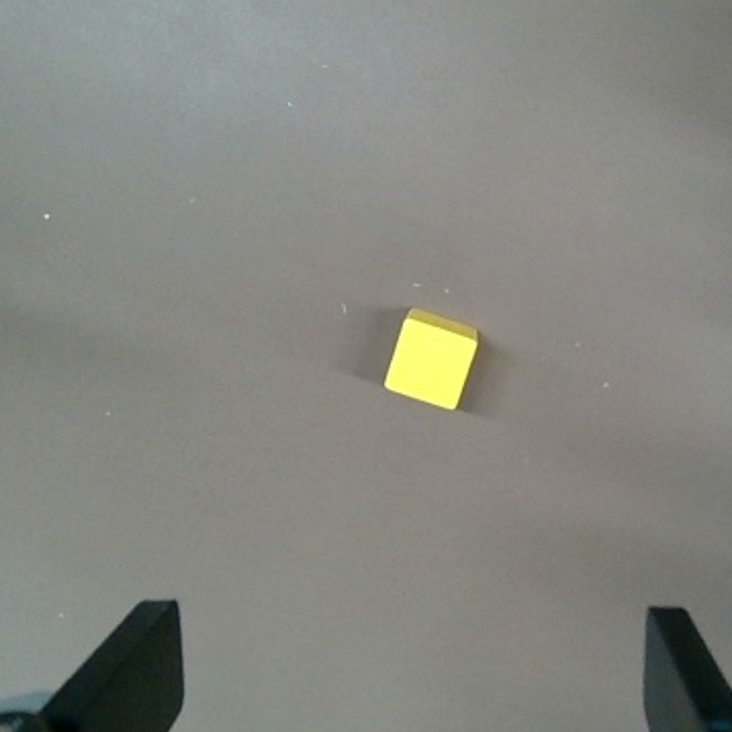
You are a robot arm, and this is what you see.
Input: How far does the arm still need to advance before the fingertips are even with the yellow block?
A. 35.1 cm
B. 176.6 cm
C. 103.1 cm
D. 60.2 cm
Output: A
